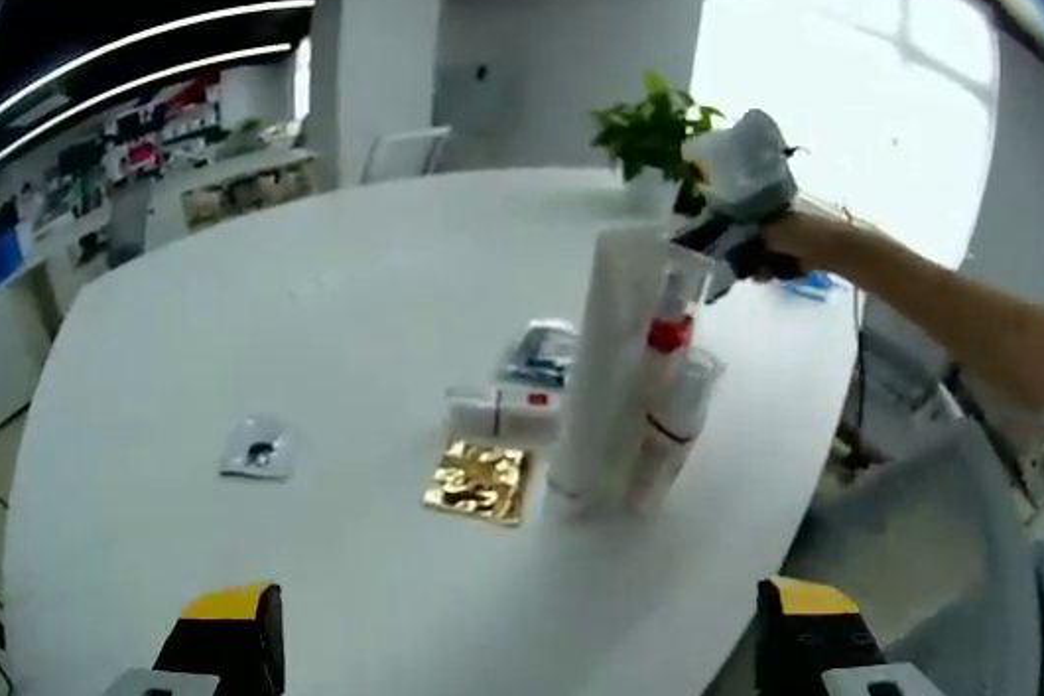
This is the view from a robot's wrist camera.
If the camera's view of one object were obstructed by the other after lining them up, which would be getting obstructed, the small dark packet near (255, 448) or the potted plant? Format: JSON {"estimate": "the potted plant"}
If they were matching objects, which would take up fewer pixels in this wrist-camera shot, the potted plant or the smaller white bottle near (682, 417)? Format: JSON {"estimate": "the potted plant"}
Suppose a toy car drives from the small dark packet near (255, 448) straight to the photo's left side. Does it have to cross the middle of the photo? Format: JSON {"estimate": "no"}
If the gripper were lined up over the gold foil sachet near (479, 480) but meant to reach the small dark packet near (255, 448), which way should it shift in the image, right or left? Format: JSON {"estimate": "left"}
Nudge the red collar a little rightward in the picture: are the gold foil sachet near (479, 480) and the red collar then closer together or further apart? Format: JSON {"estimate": "further apart"}
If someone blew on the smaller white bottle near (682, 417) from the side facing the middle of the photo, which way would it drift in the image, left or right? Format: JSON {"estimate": "right"}
